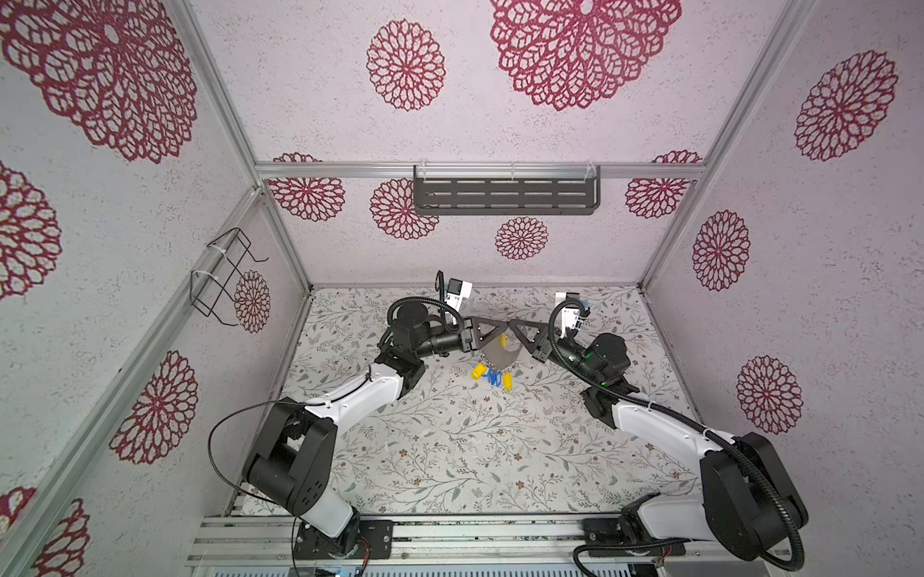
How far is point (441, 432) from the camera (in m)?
0.91
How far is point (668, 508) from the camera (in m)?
0.58
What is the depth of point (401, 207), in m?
1.05
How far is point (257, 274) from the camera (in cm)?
99.2
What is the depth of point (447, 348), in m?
0.70
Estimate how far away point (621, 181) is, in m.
1.00
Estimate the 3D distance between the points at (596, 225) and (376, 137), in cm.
69.0
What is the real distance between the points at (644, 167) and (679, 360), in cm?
58.5
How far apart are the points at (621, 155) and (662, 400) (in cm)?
66.3
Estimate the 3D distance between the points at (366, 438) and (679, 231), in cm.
107.7
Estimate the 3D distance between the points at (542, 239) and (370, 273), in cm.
59.1
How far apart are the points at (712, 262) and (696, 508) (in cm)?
71.0
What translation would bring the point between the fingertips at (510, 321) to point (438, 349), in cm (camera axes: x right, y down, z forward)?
-14.8, 5.4, -4.8
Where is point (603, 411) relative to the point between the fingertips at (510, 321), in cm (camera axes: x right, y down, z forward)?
15.3, 16.2, -10.2
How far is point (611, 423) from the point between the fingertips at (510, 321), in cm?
26.9
